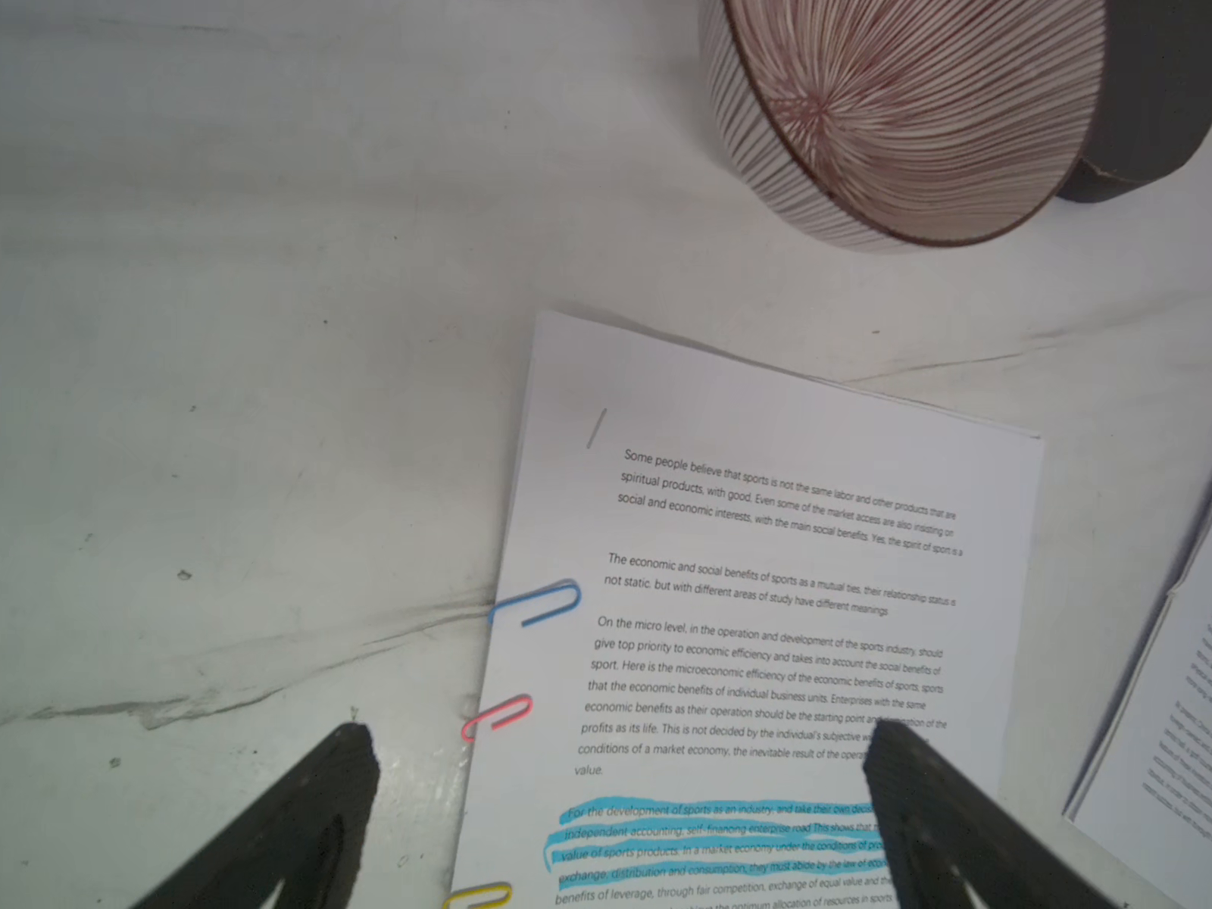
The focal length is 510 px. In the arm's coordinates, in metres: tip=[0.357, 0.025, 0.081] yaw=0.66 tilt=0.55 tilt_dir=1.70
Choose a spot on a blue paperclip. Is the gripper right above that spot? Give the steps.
Blue paperclip: pixel (565, 585)
Going straight down, the gripper lands at: (547, 630)
Error right in the image ≈ 0.005 m
Error up in the image ≈ 0.013 m
Image right, in the arm's axes = (cos(yaw), sin(yaw)) = (cos(0.66), sin(0.66)) = (0.790, 0.613)
Image up, in the arm's axes = (-sin(yaw), cos(yaw)) = (-0.613, 0.790)
Move = error right × image right + error up × image up = 0.005 × (0.790, 0.613) + 0.013 × (-0.613, 0.790) = (-0.004, 0.013) m
Goal = tip + move = (0.357, 0.025) + (-0.004, 0.013) = (0.353, 0.038) m
Distance to move = √((-0.004)² + 0.013²) = 0.014 m
Lined up (within 0.02 m)? 0.014 < 0.02, so yes
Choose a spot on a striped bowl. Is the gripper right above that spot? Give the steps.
Striped bowl: pixel (904, 118)
Going straight down, the gripper lands at: (547, 630)
Error right in the image ≈ 0.109 m
Error up in the image ≈ 0.151 m
Image right, in the arm's axes = (cos(yaw), sin(yaw)) = (cos(0.66), sin(0.66)) = (0.790, 0.613)
Image up, in the arm's axes = (-sin(yaw), cos(yaw)) = (-0.613, 0.790)
Move = error right × image right + error up × image up = 0.109 × (0.790, 0.613) + 0.151 × (-0.613, 0.790) = (-0.006, 0.186) m
Goal = tip + move = (0.357, 0.025) + (-0.006, 0.186) = (0.351, 0.211) m
Distance to move = √((-0.006)² + 0.186²) = 0.186 m
Lined up (within 0.02 m)? 0.186 ≥ 0.02, so no
